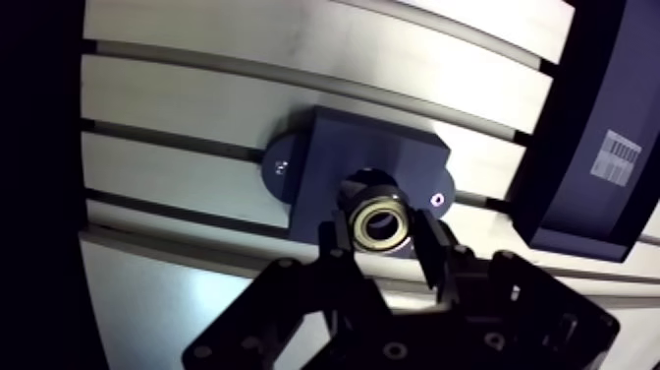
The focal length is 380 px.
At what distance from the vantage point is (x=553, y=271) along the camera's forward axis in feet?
0.905

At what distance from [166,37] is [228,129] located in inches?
2.51

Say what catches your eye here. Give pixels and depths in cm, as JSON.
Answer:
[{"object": "bearing", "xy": [380, 223], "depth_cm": 18.0}, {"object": "dark shallow tray", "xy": [589, 118], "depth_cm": 17.7}, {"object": "small white label", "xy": [616, 157], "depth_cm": 21.7}, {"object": "housing", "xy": [324, 157], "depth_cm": 19.3}]

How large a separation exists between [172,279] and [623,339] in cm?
50.7

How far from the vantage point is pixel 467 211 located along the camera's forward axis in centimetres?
24.0

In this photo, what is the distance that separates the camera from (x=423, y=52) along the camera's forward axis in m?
0.192

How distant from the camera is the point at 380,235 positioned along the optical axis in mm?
179

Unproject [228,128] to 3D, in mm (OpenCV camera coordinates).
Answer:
(-50, -34, 209)

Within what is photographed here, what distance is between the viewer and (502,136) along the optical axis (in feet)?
0.734

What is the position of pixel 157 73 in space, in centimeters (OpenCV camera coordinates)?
(-8.9, -6.5, 19.2)

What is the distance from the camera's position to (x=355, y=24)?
0.184 metres

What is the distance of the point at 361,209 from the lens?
0.567ft

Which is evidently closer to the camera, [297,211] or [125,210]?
[297,211]

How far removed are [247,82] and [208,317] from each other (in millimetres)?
172

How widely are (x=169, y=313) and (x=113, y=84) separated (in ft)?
0.557

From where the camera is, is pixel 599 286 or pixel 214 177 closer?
pixel 214 177

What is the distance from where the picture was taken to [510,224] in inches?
9.73

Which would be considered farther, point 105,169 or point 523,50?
point 105,169
